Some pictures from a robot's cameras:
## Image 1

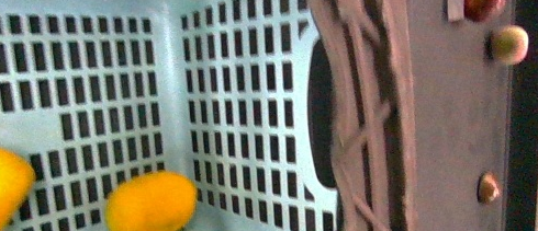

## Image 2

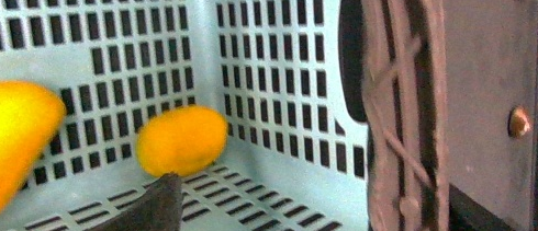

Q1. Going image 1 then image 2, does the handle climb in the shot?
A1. yes

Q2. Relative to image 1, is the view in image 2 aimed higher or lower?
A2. lower

